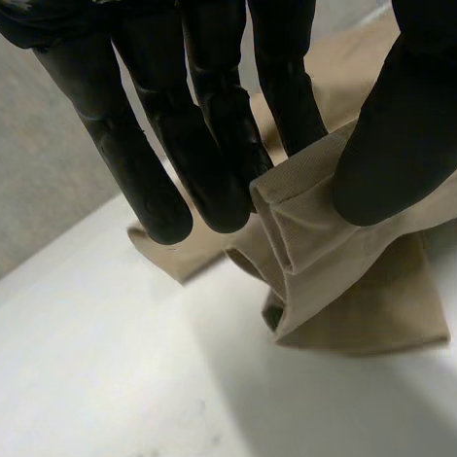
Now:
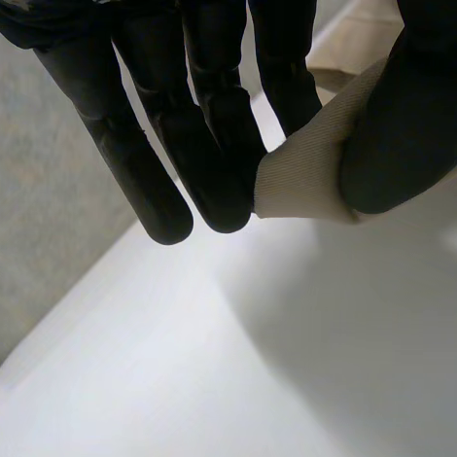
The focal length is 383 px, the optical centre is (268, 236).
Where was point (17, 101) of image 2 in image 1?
[36, 87]
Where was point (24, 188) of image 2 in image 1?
[29, 155]
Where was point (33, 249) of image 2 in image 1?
[27, 205]
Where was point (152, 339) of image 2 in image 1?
[124, 269]
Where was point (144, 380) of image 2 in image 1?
[117, 289]
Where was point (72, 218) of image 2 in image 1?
[63, 185]
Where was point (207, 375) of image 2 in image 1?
[159, 283]
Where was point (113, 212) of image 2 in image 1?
[97, 186]
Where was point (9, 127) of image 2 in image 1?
[26, 106]
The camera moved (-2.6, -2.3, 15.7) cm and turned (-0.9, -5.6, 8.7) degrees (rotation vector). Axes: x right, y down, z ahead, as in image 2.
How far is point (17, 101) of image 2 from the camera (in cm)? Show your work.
Same point in image 1: (36, 87)
Lens distortion: small
With the camera's turn undone = (36, 87) rotated by (0.9, 5.6, -8.7) degrees = (64, 121)
Parallax in x = 64 - 17 = 47 px
Pixels from centre = 64 - 268 = -204 px
Depth = (focal length * move right - pixels from centre * move ahead) / parallax = (383 * (-2.6) - (-204) * 15.7) / 47 = (-995.8 - (-3202.8)) / 47 = 2207 / 47 = 47.0 cm
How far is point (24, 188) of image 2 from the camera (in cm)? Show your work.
Same point in image 1: (29, 155)
Lens distortion: small
With the camera's turn undone = (29, 155) rotated by (0.9, 5.6, -8.7) degrees = (68, 186)
Parallax in x = 68 - 24 = 44 px
Pixels from centre = 68 - 268 = -200 px
Depth = (focal length * move right - pixels from centre * move ahead) / parallax = (383 * (-2.6) - (-200) * 15.7) / 44 = (-995.8 - (-3140)) / 44 = 2144.2 / 44 = 48.7 cm
